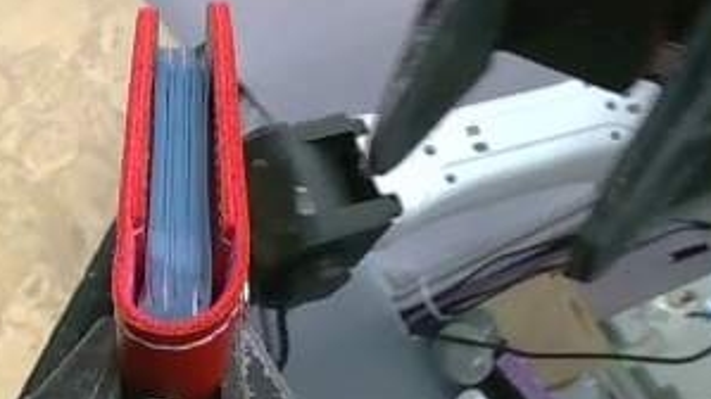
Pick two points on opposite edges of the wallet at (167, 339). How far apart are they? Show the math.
Real size: about 1.4 cm
Opposite edges: (118, 337), (234, 344)
Size in the image = sqrt((234 - 118)^2 + (344 - 337)^2) = 116 px
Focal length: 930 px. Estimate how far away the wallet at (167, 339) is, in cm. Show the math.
Depth = focal length * real size / size in the image = 930 * 1.4 / 116 = 11.2 cm
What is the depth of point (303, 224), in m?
0.45
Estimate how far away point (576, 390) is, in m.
1.16
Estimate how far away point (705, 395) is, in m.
1.45
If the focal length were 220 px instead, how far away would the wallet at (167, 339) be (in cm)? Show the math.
Depth = focal length * real size / size in the image = 220 * 1.4 / 116 = 2.7 cm
